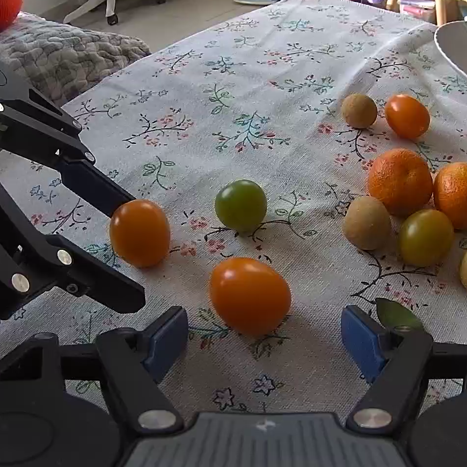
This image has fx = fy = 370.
Is the breadth of the orange tomato at column 249, row 295 smaller than 2 cm?
no

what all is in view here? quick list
orange and green tomatoes, small oranges, round brown items, a leaf, white bowl edge, cloth, black grippers

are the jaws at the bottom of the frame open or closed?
open

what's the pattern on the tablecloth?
small flowers and leafy sprigs on white

Jaw opening for the green tomato at column 240, row 205? I need it in cm.
approx. 2.8 cm

